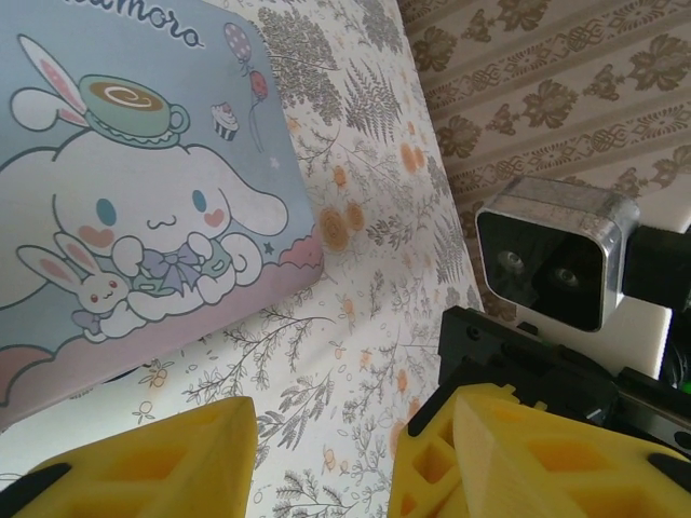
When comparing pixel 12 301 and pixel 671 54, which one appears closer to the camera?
pixel 12 301

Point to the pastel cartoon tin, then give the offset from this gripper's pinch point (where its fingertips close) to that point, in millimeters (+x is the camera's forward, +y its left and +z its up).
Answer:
(130, 194), offset (37, 70, 55)

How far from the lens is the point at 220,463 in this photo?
2.79 inches

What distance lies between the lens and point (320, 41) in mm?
402

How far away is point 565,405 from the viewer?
0.443 feet

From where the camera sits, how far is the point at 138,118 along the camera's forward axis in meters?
0.138

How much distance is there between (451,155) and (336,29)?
1.029ft

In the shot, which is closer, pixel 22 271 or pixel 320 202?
pixel 22 271

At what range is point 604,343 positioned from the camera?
0.154m

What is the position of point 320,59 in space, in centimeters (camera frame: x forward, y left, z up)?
(39.5, 2.7, 18.9)

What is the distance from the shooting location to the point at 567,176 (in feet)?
1.990

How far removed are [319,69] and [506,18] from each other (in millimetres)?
370

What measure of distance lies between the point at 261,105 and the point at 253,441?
150 millimetres

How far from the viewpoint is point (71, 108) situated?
0.120m

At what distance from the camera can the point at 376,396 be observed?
0.362 meters

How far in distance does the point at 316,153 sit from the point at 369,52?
21.4 centimetres

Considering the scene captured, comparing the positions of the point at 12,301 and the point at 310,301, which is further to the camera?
the point at 310,301

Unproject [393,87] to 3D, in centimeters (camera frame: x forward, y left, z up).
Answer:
(53.7, -5.7, 22.0)
